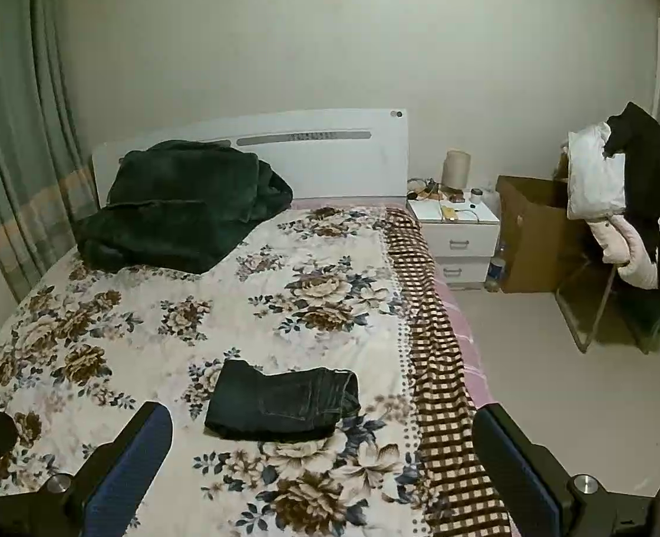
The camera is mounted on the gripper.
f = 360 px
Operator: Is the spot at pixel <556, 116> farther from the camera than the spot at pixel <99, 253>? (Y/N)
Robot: Y
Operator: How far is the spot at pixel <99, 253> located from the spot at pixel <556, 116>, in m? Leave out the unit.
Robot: 2.44
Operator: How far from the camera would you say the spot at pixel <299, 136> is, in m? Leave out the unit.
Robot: 1.72
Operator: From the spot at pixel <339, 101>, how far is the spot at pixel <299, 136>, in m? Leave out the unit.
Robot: 0.27
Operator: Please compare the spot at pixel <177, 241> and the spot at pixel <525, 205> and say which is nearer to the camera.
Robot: spot at pixel <177, 241>
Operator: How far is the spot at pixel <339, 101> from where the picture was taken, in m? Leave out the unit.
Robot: 1.68
